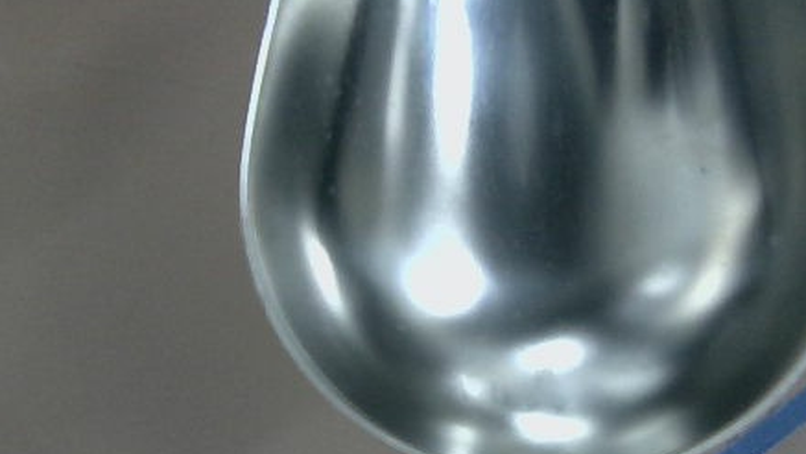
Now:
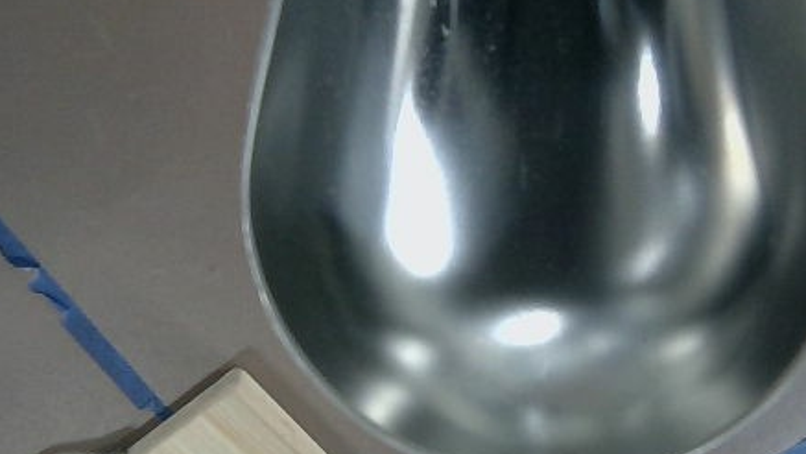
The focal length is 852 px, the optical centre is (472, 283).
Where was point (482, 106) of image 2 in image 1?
moved
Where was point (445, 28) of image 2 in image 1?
moved
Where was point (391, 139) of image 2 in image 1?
moved
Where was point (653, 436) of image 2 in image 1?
moved
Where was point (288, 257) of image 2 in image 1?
moved
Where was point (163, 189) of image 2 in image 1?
out of view
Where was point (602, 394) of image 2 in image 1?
moved
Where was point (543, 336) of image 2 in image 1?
moved
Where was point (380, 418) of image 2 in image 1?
moved
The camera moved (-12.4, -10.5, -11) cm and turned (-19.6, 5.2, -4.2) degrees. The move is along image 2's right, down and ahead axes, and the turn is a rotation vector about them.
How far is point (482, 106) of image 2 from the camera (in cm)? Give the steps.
Match in image 1: it moved, so can't triangulate
Depth ≈ 11.9 cm
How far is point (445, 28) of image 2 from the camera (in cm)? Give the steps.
Match in image 1: it moved, so can't triangulate
Depth ≈ 12.0 cm
